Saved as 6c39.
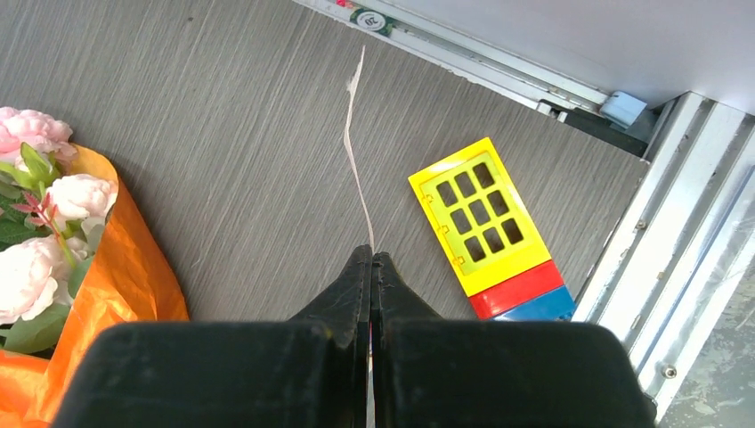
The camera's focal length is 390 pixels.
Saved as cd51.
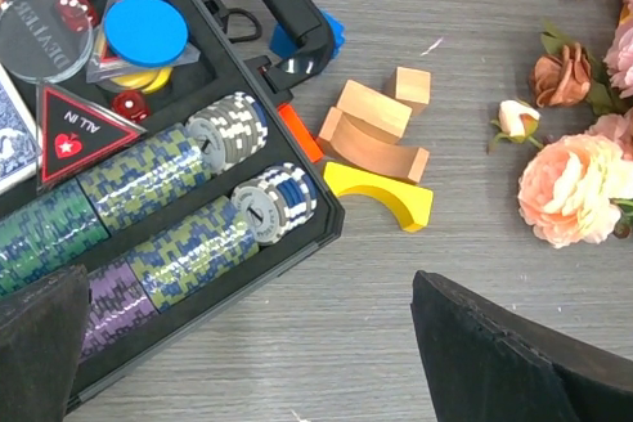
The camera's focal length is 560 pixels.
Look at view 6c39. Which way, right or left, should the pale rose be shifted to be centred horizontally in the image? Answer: right
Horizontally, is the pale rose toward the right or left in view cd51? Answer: right
